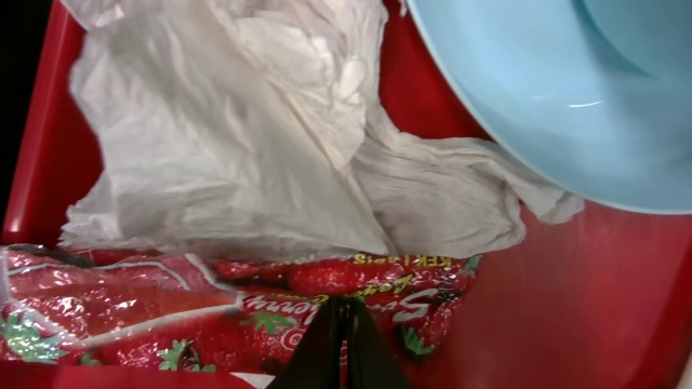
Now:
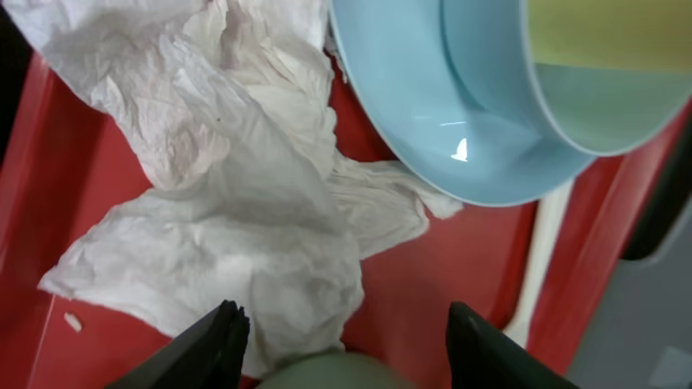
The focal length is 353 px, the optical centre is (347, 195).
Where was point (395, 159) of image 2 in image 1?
[483, 136]
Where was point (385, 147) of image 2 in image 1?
[470, 120]
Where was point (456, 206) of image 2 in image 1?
[574, 206]
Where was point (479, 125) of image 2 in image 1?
[618, 97]
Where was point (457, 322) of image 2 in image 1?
on the gripper
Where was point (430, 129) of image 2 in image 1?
[537, 98]
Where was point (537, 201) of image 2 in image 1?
out of view
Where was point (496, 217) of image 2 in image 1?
[644, 236]
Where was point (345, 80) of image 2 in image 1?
[416, 33]
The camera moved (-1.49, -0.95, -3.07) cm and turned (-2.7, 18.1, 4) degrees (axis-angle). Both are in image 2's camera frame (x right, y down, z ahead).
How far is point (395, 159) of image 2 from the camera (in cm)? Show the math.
In image 1: (483, 136)
Lens distortion: small
Corrected for the turn = (483, 136) rotated by (2.7, -18.1, -4) degrees = (361, 118)
Shift in y = 118 - 159 = -41 px
Pixels from centre = 118 - 195 = -77 px
Depth = (focal length * move down - pixels from centre * move ahead) / shift = (353 * (-0.95) - (-77) * (-3.07)) / (-41) = (-335.35 - 236.39) / (-41) = -571.74 / (-41) = 13.9 cm
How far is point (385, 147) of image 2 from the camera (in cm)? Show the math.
In image 1: (470, 120)
Lens distortion: small
Corrected for the turn = (470, 120) rotated by (2.7, -18.1, -4) degrees = (349, 103)
Shift in y = 103 - 147 = -44 px
Pixels from centre = 103 - 195 = -92 px
Depth = (focal length * move down - pixels from centre * move ahead) / shift = (353 * (-0.95) - (-92) * (-3.07)) / (-44) = (-335.35 - 282.44) / (-44) = -617.79 / (-44) = 14.0 cm
